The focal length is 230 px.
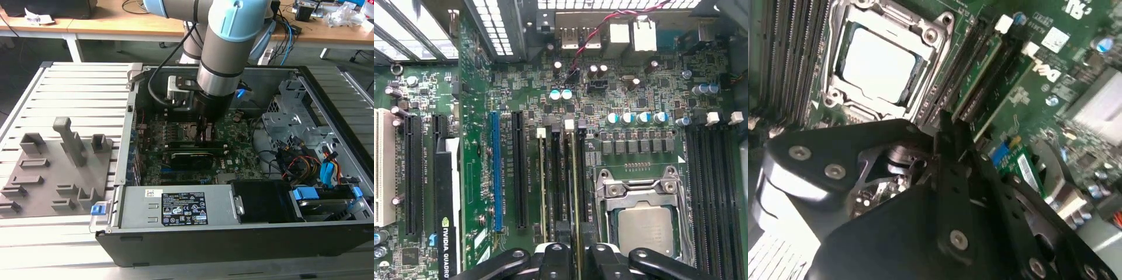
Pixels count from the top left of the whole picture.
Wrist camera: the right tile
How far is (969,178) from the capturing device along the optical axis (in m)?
0.113

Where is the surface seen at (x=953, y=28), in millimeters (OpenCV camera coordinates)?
(12, -71, 148)

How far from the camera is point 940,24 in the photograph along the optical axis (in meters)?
0.146

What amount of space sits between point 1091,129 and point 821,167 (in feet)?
0.586

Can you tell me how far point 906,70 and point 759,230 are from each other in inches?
7.30

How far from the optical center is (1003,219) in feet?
0.266

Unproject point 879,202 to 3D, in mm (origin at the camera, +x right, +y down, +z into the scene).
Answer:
(-56, 66, 238)

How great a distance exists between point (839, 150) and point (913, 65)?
0.093 metres

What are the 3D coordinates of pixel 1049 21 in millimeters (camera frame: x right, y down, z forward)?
(71, -72, 141)

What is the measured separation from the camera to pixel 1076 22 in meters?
0.140

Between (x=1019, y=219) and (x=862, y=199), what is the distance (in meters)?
0.182

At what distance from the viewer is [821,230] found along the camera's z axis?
0.068 m

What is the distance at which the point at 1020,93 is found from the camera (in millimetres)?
167

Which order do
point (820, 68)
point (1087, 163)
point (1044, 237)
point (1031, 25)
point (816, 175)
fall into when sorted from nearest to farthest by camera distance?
point (816, 175) → point (1044, 237) → point (1031, 25) → point (820, 68) → point (1087, 163)

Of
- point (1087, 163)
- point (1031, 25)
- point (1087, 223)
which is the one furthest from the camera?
point (1087, 223)

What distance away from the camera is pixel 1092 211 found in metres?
0.222

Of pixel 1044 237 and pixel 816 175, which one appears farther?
pixel 1044 237

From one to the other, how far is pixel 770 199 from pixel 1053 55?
0.170 m

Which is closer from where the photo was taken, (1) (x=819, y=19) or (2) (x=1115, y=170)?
(1) (x=819, y=19)

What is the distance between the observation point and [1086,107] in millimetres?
157

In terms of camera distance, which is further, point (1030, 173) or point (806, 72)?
point (806, 72)

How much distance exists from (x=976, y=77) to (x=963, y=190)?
0.302ft

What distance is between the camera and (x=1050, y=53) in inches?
5.95
